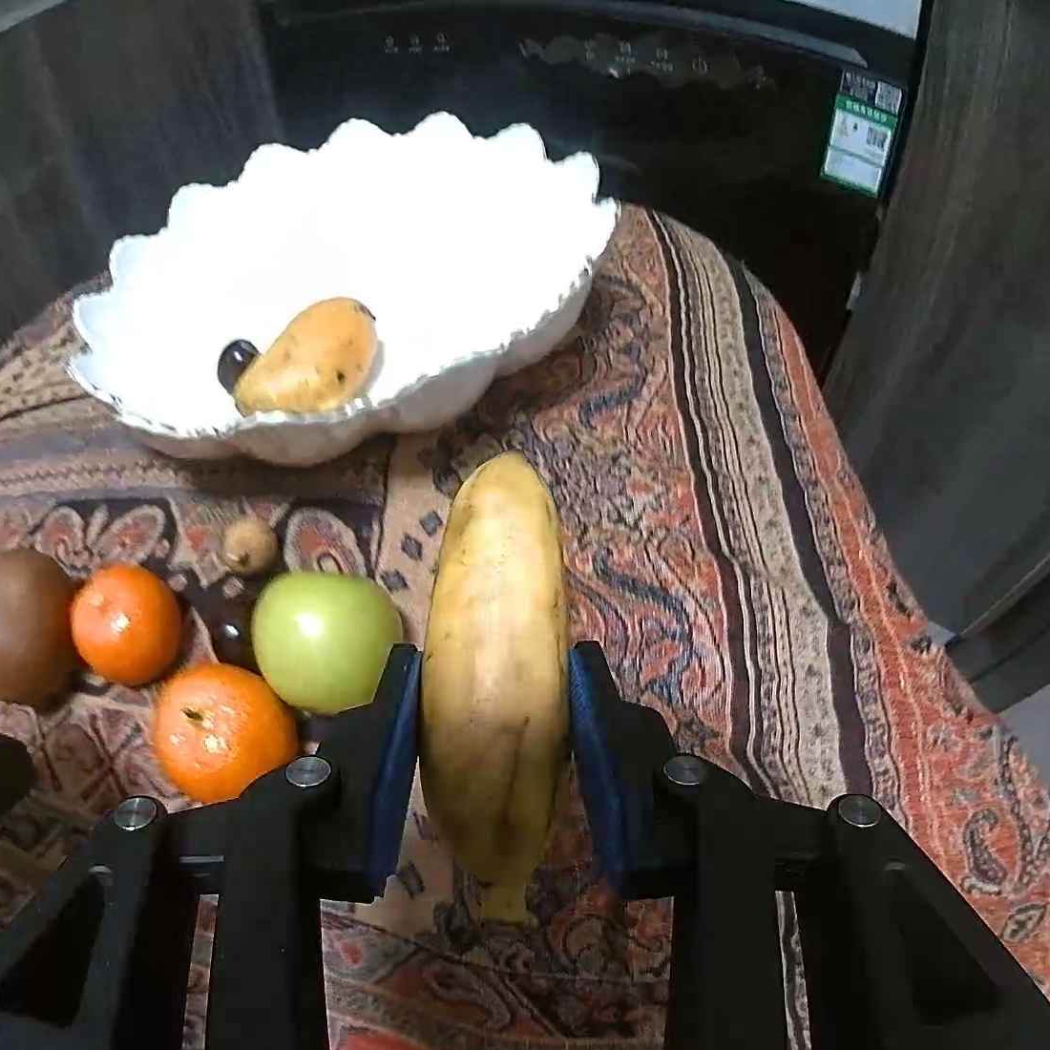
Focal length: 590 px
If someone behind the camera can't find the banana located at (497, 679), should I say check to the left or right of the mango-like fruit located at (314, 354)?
Right.

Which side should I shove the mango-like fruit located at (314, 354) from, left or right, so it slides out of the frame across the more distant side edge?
Left.

